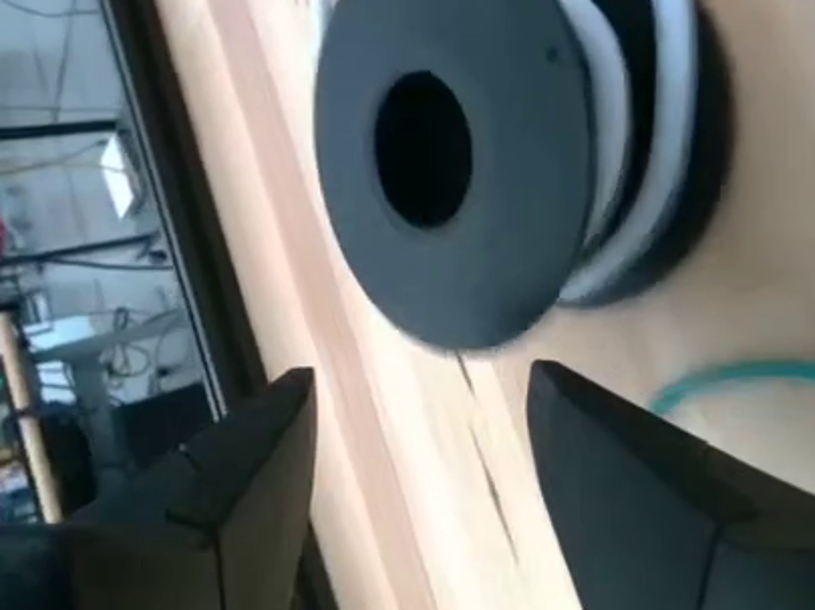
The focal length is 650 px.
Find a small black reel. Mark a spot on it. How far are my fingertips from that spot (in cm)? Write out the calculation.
Where the fingertips would meet: at (431, 394), depth ≈ 11.0 cm
Small black reel: at (425, 123), depth ≈ 11.3 cm
Forward = object depth − fingertip depth = 11.3 − 11.0 = 0.3 cm
Right of the fingertips ≈ -0.1 cm
Down from the fingertips ≈ -4.6 cm
Distance = √(forward² + right² + down²) = √(0.3² + (-0.1)² + (-4.6)²) = 4.6 cm
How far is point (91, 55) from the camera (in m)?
3.009
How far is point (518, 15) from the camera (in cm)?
8.8
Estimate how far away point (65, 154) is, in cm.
295.6
